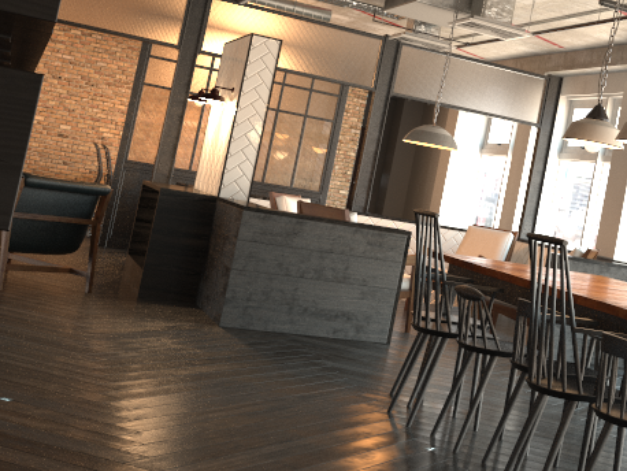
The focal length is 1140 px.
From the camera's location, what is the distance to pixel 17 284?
920cm

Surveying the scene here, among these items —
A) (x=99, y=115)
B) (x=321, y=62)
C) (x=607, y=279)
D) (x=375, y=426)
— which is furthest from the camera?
(x=99, y=115)

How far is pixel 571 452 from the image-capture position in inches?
217

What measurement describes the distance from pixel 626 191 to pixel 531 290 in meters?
7.26

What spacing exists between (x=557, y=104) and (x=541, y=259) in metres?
9.15

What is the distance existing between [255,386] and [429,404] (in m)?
0.89

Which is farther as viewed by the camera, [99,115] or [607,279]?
[99,115]

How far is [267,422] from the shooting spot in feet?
17.9

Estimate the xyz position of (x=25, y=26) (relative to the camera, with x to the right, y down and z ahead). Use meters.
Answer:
(-0.54, -0.42, 2.56)

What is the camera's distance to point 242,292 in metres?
8.38

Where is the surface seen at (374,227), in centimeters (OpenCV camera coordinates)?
(44, -5, 853)

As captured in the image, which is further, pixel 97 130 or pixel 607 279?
pixel 97 130

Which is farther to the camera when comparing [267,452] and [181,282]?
[181,282]

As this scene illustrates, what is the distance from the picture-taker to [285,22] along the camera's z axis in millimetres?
12505

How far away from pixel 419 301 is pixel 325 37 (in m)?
7.24

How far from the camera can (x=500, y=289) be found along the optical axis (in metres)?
5.67

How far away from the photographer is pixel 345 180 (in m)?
17.7

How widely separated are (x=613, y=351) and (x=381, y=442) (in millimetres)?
1647

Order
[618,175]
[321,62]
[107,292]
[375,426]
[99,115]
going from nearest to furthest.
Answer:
[375,426] < [107,292] < [618,175] < [321,62] < [99,115]

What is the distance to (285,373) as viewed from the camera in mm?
6816

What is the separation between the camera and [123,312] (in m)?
8.44

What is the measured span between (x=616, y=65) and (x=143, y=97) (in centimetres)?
505

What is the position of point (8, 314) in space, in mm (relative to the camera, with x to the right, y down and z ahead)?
(-1670, 440, 7707)
